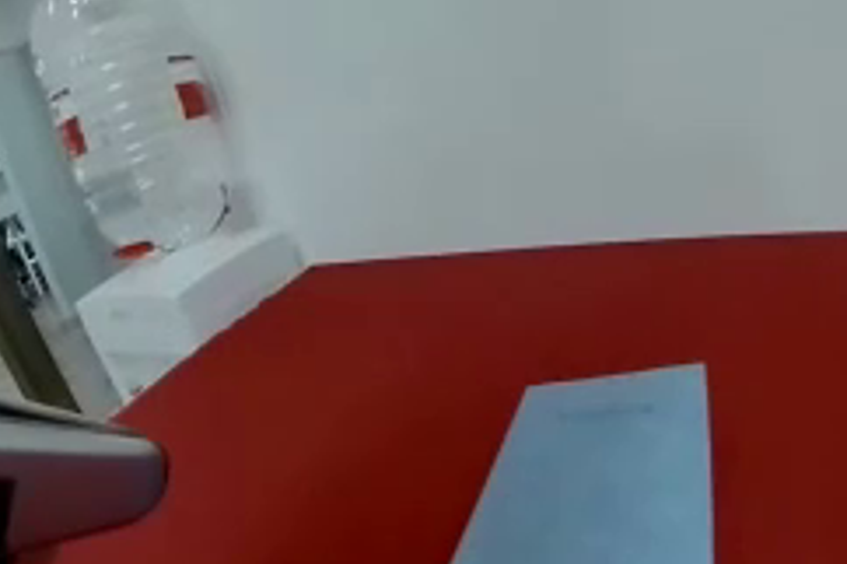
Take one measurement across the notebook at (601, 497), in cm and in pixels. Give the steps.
Actual span ≈ 15.0 cm
Opposite edges: (481, 497), (712, 497)
Span in pixels = 712 − 481 = 231 px
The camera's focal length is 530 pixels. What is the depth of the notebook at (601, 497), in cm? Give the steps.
Distance = focal length × actual span ÷ span in pixels = 530 × 15.0 ÷ 231 = 34.4 cm
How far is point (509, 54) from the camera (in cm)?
67.3
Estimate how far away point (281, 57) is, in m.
0.792
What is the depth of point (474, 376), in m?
0.507
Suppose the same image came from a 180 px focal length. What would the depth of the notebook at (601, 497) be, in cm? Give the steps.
Distance = focal length × actual span ÷ span in pixels = 180 × 15.0 ÷ 231 = 11.7 cm
